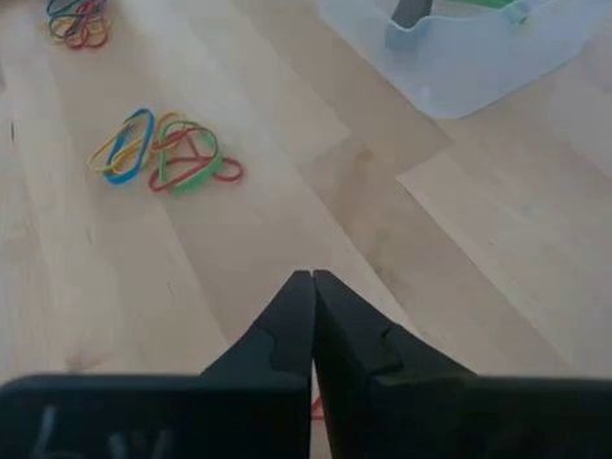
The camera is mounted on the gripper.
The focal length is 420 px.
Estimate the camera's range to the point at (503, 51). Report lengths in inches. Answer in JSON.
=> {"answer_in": 12.5}
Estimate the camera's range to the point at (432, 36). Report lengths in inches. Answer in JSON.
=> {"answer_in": 13.3}
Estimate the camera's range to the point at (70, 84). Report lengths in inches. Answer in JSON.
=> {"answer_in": 15.1}
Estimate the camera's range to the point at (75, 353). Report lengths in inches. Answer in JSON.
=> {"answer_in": 9.7}
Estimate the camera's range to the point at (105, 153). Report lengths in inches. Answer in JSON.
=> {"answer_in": 12.9}
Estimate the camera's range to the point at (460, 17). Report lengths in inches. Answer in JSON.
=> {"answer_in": 13.6}
